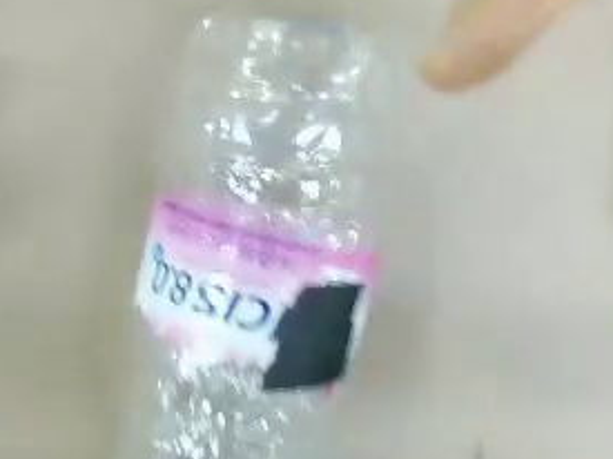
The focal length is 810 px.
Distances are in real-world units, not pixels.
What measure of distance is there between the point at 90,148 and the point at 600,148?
0.483 feet

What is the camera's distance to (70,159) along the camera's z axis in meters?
0.22

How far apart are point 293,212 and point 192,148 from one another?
0.03 m

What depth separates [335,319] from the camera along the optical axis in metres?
0.18

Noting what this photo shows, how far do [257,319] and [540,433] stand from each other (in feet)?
0.38

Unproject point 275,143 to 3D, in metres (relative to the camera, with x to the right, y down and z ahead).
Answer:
(-0.007, -0.019, 0.180)

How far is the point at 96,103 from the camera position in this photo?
21.7 centimetres

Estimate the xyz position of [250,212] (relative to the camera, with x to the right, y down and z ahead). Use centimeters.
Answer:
(-1.2, -0.4, 17.6)

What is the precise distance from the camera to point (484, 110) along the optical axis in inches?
8.90

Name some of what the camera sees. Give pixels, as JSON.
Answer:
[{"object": "clear plastic bottle", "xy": [248, 330]}]

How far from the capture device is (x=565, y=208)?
0.23 m

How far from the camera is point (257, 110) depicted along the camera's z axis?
18.0 cm

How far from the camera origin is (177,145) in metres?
0.19

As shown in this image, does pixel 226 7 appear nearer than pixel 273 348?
No

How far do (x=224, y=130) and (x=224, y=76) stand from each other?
0.01 metres

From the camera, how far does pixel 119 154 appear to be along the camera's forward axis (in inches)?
8.62

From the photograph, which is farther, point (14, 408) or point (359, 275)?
point (14, 408)

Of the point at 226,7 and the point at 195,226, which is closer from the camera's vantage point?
the point at 195,226
